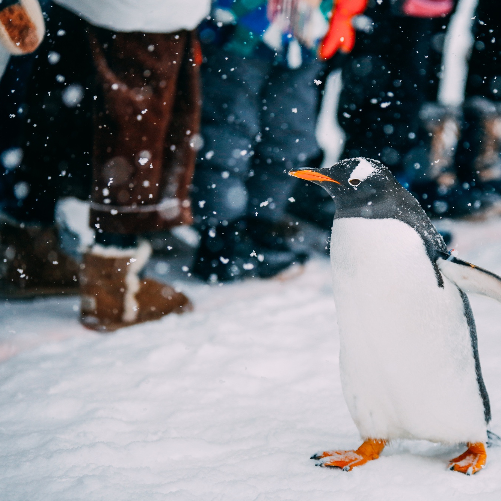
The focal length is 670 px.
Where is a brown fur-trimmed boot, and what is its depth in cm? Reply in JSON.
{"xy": [123, 290], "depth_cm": 156.6}
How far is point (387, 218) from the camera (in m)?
0.99
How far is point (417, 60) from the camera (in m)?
2.19
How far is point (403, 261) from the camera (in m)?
0.98
